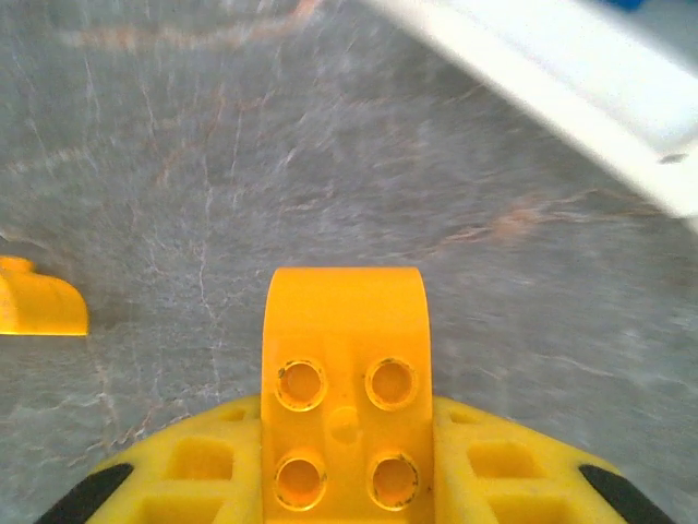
<question>How much farther than the yellow lego at pixel (346, 377) is the spot at pixel (529, 214) from the camera?</question>
<answer>2.7 inches.</answer>
<question>What distance is the spot at pixel (325, 235) from the camera at?</question>
<answer>5.8 inches.</answer>
<question>In three-dimensional space, how far apart are the spot at pixel (79, 324) and the yellow lego at pixel (346, 377)?</question>
<answer>4.3 inches.</answer>
<question>is the spot at pixel (536, 132) closer than 3 inches to the camera</question>
<answer>No.</answer>
<question>Measure the spot at pixel (529, 214) to the spot at pixel (225, 320), straight line.</question>
<answer>4.3 inches.</answer>
